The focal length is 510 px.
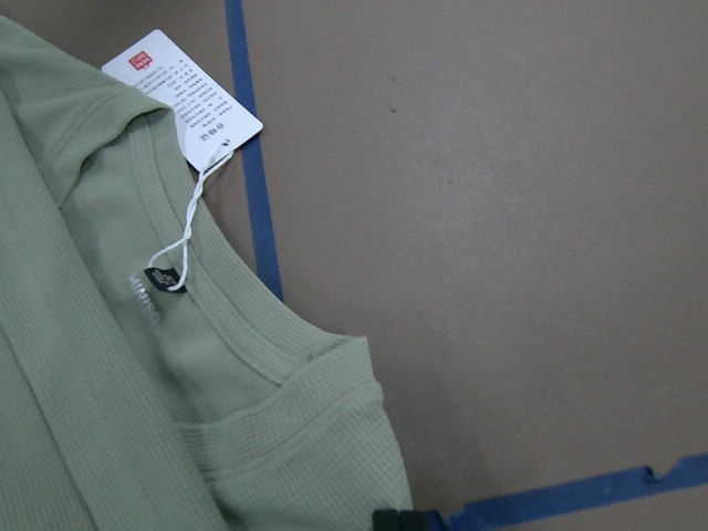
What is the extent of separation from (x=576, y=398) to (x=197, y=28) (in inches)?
10.82

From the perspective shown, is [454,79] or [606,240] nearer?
[606,240]

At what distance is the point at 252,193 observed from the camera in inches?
9.66

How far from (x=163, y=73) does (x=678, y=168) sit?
0.871ft

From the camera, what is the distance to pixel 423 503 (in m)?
0.184

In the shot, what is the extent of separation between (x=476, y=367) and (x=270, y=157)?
139mm

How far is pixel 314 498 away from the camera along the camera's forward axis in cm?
17.6

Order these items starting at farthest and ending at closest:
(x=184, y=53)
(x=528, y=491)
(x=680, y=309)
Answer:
(x=184, y=53) > (x=680, y=309) > (x=528, y=491)

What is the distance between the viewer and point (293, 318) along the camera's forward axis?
0.706ft

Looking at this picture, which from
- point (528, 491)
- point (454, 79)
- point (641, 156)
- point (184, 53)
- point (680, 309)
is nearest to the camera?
point (528, 491)

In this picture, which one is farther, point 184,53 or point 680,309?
point 184,53

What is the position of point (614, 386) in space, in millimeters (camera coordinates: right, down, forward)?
(100, 47, 196)

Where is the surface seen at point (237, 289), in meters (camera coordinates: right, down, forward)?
(-0.051, 0.011, 0.223)

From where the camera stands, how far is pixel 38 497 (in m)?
0.186

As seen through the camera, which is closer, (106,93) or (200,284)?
(200,284)

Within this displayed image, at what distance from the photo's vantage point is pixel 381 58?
0.275 m

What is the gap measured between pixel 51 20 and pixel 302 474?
303 mm

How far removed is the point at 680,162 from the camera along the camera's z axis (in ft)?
0.775

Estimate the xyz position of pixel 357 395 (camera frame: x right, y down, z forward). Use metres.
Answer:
(0.001, 0.047, 0.183)

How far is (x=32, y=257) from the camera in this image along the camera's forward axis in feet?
0.760

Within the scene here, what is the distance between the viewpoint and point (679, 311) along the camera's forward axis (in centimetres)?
20.7

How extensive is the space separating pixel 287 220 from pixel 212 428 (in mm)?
96

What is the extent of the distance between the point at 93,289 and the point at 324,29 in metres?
0.184
